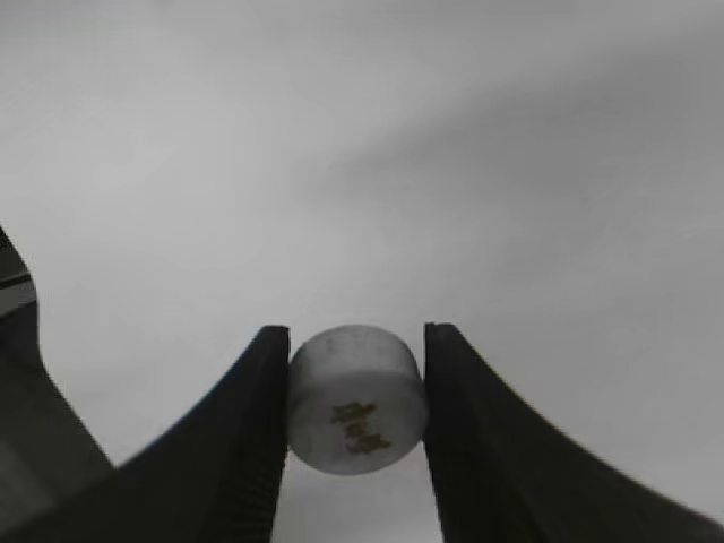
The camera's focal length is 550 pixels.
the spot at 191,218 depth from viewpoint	27.8 cm
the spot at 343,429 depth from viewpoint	10.5 cm
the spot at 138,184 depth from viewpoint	27.3 cm
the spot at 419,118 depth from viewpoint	26.8 cm
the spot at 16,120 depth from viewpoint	26.4 cm
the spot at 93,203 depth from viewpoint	27.5 cm
